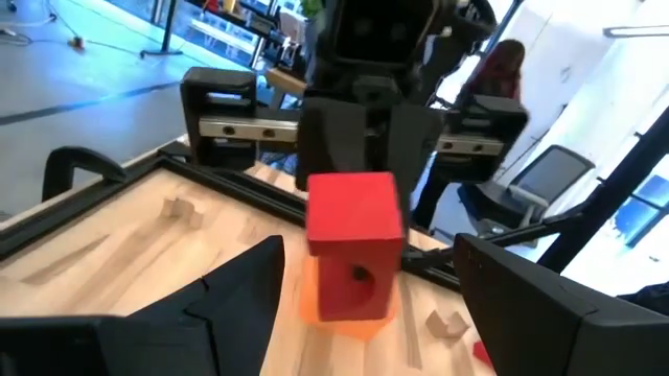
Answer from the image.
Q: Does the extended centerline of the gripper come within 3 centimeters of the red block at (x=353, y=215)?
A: yes
